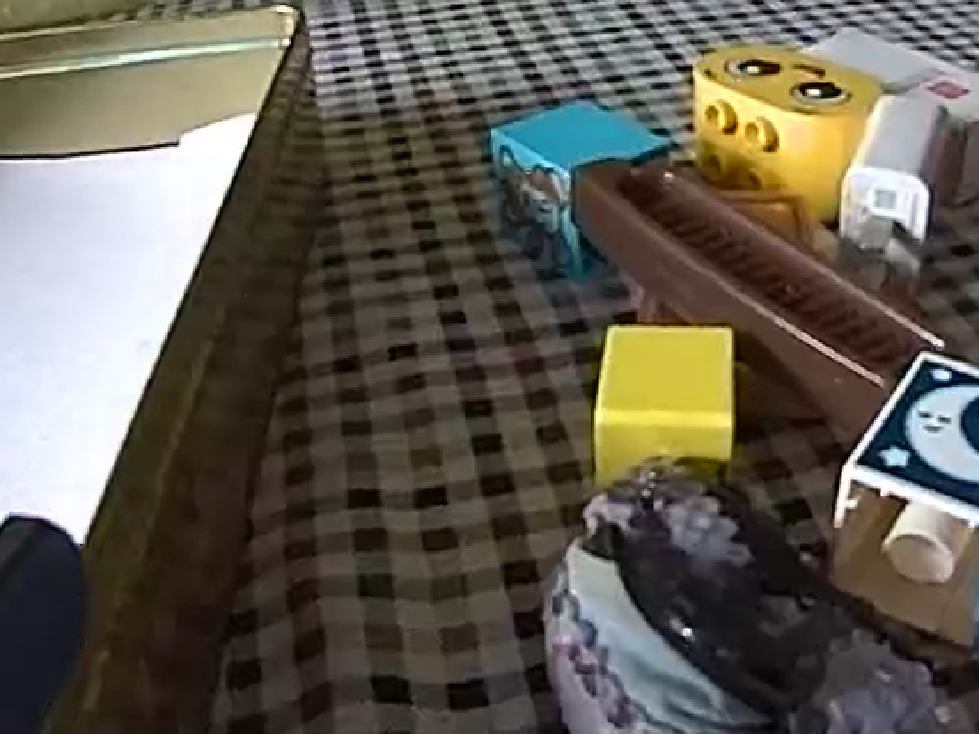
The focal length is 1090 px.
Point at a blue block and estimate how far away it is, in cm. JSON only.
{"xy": [538, 151], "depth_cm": 27.8}
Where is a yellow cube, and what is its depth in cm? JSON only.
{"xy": [665, 376], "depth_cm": 19.9}
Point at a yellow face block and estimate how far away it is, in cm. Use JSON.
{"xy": [774, 119], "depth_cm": 29.5}
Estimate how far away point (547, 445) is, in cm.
22.5
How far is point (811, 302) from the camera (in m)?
0.215
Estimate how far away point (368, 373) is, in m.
0.251
